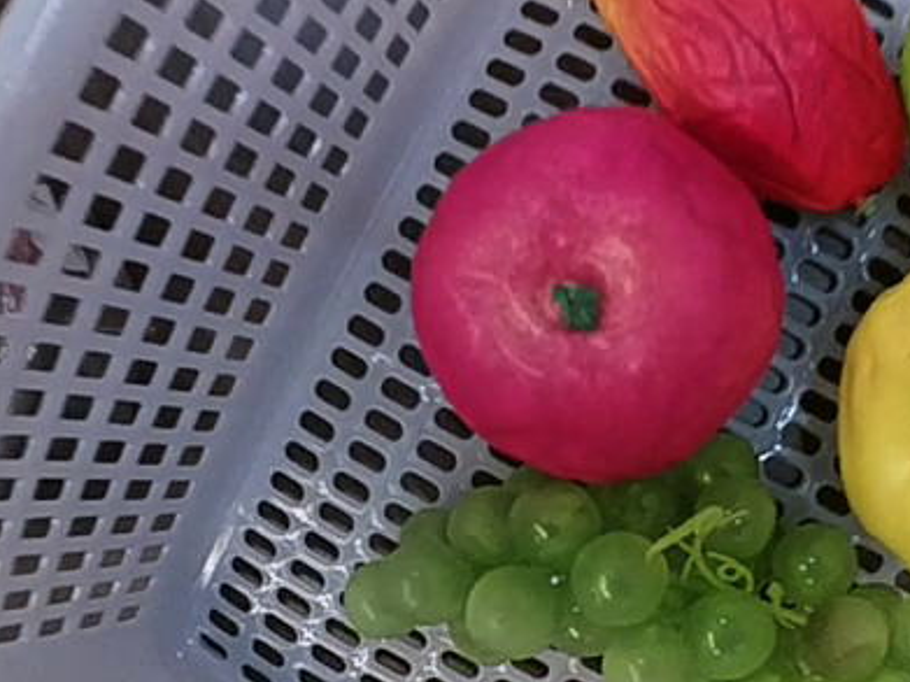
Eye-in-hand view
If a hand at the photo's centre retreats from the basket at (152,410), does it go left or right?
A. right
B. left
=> A
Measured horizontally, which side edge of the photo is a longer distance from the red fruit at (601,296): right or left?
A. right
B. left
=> B
